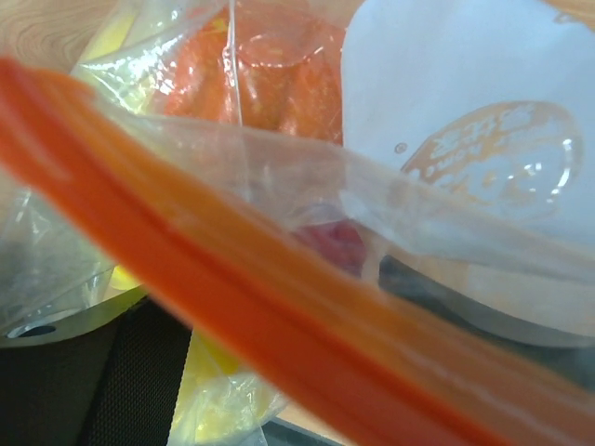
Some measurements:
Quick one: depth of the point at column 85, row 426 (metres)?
Around 0.071 metres
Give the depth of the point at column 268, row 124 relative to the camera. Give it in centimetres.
Around 17.7 centimetres
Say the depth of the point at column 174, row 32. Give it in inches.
Around 7.0 inches
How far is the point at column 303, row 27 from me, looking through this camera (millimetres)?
Around 166 millimetres
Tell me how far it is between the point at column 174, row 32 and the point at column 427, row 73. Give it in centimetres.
Around 12.4 centimetres
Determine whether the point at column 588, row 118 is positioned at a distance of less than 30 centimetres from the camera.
Yep
